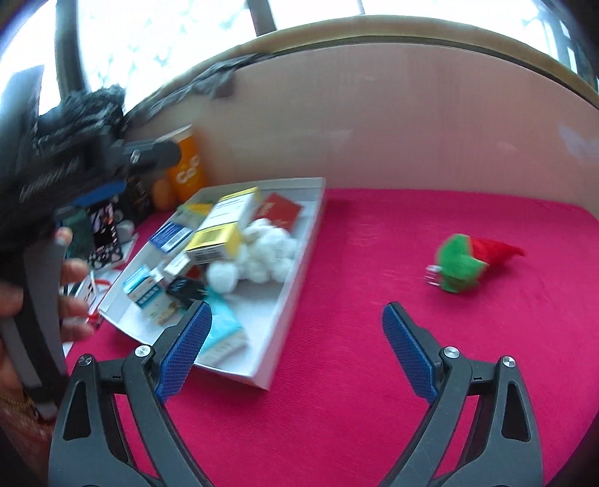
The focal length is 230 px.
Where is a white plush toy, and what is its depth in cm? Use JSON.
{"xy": [267, 251], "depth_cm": 23.0}
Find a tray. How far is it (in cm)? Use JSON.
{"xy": [265, 308], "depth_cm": 23.2}
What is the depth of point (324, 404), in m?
0.15
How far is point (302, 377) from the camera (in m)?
0.17
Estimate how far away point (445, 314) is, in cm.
17.8
